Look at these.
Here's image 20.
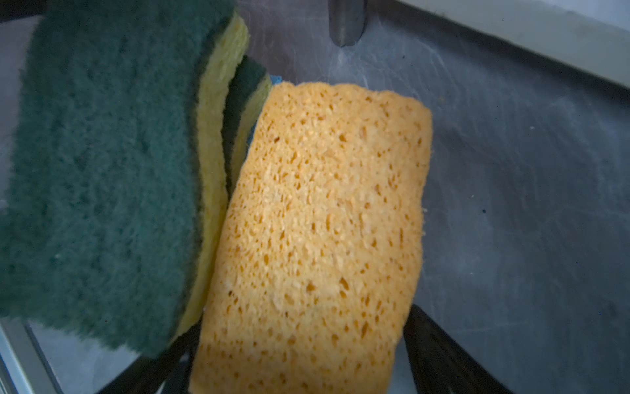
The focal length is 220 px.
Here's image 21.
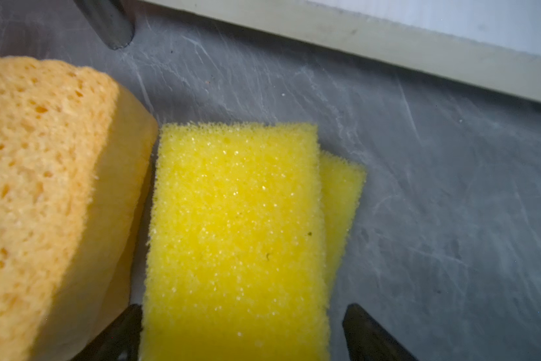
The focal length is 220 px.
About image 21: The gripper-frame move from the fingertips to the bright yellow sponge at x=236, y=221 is 3mm left, 39mm up and 9mm forward.
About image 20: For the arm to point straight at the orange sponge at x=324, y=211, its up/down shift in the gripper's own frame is 47mm up.
